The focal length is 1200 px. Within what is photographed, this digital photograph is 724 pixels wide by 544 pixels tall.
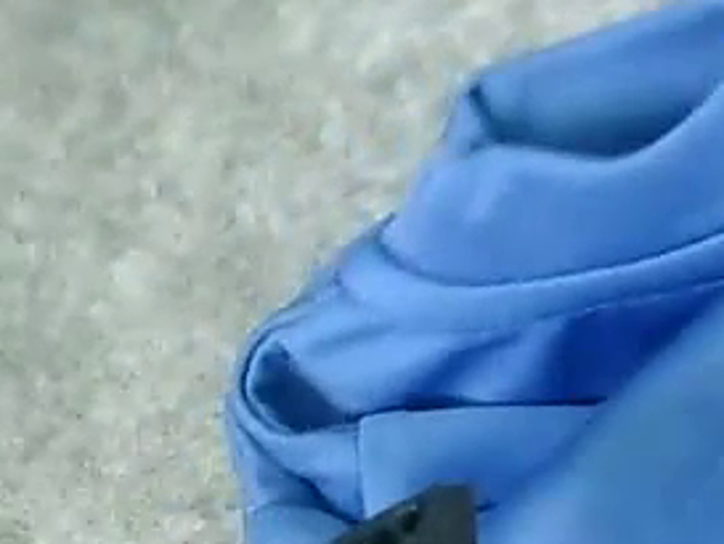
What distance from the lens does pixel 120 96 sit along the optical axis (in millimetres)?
177

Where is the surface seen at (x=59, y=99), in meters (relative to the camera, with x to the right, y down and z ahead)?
(-0.042, -0.024, 0.178)

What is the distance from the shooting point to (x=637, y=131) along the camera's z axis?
14.7 cm

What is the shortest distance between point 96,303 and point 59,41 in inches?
1.55

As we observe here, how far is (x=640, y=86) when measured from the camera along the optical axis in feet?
0.48

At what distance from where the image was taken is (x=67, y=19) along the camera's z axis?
0.569ft

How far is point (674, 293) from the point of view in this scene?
0.481 ft

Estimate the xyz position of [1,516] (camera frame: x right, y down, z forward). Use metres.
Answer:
(-0.058, 0.040, 0.205)

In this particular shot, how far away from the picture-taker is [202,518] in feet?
0.66

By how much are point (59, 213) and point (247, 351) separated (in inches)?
1.54

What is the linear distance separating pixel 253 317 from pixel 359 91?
39 millimetres

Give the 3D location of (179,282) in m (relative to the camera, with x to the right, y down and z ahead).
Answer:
(-0.027, 0.002, 0.187)

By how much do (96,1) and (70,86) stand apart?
1.3 centimetres

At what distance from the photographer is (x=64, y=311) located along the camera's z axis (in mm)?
190

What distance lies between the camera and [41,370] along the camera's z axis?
0.20 metres

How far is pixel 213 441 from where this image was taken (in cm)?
19.6
